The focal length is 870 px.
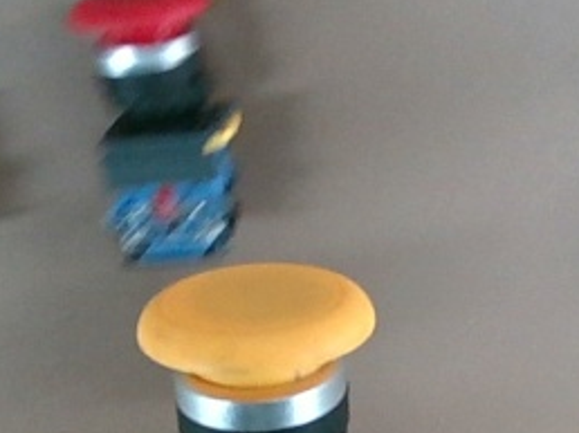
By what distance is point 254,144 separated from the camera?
283 millimetres

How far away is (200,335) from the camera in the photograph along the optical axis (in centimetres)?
14.0

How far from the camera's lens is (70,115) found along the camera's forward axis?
0.285m

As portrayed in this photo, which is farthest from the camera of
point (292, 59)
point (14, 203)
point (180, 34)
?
point (14, 203)

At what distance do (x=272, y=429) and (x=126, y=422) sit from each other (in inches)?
8.08

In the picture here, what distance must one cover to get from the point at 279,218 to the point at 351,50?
0.061 m

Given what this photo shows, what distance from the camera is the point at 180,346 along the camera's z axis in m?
0.140

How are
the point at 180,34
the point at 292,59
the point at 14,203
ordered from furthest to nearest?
the point at 14,203, the point at 292,59, the point at 180,34

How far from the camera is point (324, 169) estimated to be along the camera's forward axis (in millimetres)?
283

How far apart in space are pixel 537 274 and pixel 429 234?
0.040 meters

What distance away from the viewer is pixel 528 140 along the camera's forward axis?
0.894 ft

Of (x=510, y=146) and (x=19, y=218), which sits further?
(x=19, y=218)

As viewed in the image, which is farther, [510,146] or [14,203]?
[14,203]

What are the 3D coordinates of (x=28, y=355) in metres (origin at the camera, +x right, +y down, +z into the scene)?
(-0.097, 0.052, 0.323)

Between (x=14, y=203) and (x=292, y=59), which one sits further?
(x=14, y=203)

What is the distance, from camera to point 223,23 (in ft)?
0.883

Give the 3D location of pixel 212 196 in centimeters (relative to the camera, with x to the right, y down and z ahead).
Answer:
(-2.3, -0.6, 26.0)

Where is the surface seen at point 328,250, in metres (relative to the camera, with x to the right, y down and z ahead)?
(0.013, 0.012, 0.294)

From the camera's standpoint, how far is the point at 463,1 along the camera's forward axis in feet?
0.848

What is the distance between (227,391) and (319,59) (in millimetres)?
153

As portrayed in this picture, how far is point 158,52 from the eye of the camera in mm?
245

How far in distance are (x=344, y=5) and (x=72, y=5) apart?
0.271 feet

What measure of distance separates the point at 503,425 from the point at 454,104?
12.3cm
